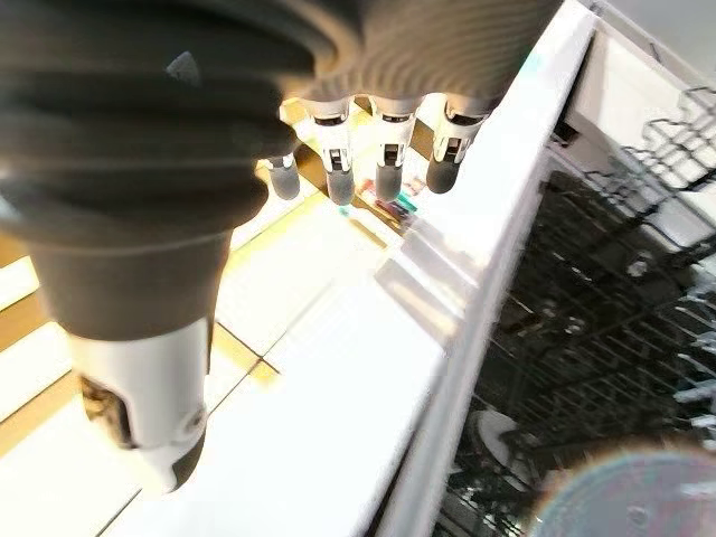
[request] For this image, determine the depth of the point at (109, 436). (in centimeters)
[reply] 6.7 cm
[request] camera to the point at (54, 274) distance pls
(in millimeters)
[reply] 52 mm
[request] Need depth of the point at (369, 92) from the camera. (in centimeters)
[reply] 8.6 cm
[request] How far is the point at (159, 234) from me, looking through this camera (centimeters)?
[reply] 5.3 cm
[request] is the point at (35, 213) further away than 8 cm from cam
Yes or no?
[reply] No
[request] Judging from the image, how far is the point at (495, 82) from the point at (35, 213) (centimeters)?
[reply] 9.9 cm
